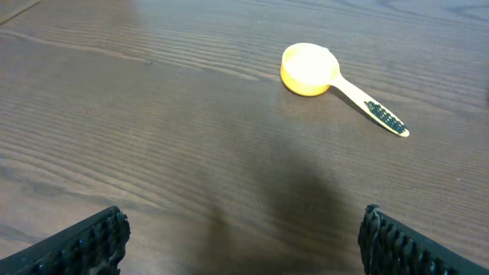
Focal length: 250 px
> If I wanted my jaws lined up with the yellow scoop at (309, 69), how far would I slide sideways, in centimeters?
7 centimeters right
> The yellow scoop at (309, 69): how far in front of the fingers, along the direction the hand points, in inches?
approximately 8 inches
